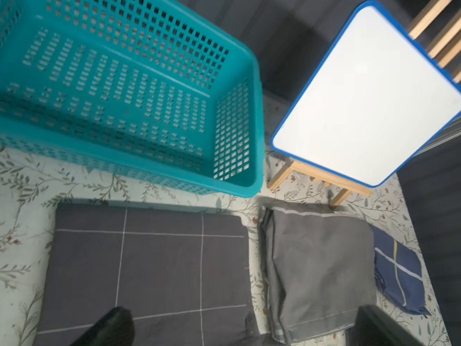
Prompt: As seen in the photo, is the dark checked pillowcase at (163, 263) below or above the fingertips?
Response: Above

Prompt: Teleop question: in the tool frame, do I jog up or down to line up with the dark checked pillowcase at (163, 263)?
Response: Down

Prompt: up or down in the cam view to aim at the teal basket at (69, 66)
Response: Up

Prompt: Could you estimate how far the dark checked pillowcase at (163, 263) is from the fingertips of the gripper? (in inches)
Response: About 9.0 inches

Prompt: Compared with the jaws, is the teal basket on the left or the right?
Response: Left

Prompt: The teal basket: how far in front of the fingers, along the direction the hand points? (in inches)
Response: About 11.9 inches

